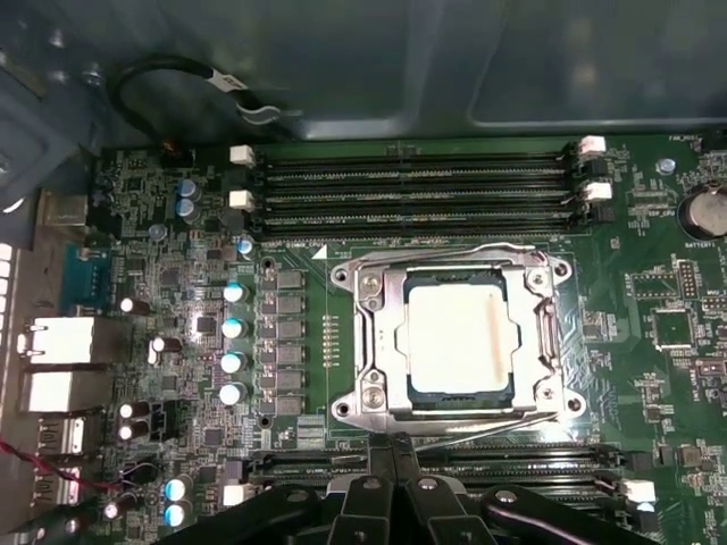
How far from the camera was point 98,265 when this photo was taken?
0.193m

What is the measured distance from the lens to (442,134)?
0.204m

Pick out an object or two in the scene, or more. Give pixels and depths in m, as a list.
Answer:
- covered cpu (459, 338): 0.180 m

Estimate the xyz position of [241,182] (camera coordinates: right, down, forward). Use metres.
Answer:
(-0.050, -0.039, 0.184)

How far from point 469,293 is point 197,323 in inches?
4.53

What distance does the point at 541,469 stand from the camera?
17.5cm

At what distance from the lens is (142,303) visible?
188 millimetres

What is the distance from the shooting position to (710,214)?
19.0 cm

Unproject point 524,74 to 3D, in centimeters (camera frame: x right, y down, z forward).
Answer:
(5.9, -7.4, 16.3)

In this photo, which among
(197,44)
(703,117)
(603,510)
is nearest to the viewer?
(197,44)

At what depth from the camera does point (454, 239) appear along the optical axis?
0.643 feet

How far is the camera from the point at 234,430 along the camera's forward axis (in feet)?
0.601

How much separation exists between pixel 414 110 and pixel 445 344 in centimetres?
9.8

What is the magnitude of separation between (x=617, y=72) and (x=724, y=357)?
0.125 m

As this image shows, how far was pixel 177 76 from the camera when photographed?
0.159 m

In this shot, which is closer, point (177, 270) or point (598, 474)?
point (598, 474)

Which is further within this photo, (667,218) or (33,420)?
(667,218)

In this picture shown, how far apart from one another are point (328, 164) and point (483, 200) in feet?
0.229
